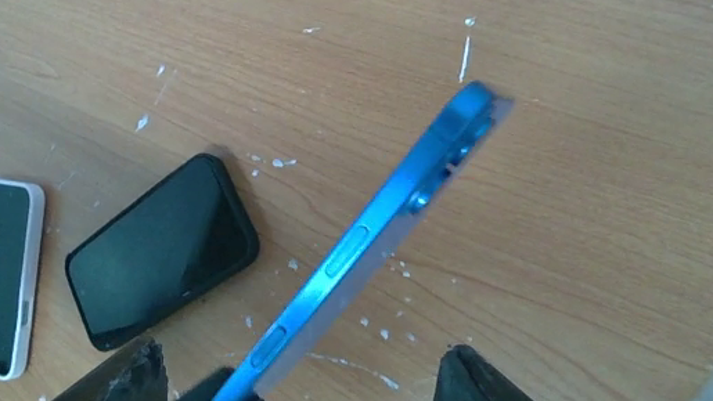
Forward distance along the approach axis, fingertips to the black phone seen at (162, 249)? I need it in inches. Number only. 8.4
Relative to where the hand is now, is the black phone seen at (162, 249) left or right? left
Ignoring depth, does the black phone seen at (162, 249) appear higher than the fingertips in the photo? yes
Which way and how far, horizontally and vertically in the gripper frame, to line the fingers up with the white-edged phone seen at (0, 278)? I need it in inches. 9.3 to the left, 7.5 down
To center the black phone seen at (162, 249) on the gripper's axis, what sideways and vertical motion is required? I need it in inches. 3.5 to the left, 5.0 down
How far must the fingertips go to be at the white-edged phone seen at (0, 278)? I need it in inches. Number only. 15.8
